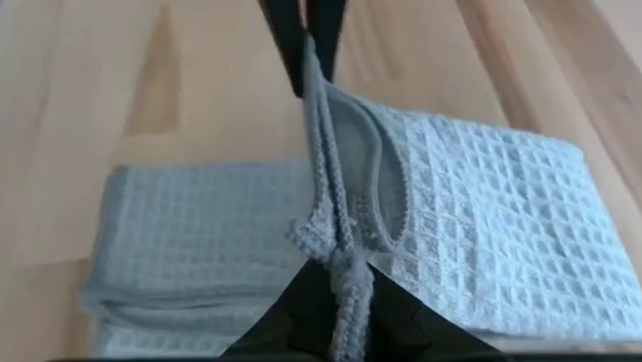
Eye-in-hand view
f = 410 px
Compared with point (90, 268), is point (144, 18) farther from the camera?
Yes.
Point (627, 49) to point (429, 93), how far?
4.9 inches.
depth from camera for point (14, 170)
7.5 inches.
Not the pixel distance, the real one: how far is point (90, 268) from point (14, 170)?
2.7 inches.
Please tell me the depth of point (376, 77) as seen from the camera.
9.0 inches.
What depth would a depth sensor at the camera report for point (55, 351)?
6.2 inches.
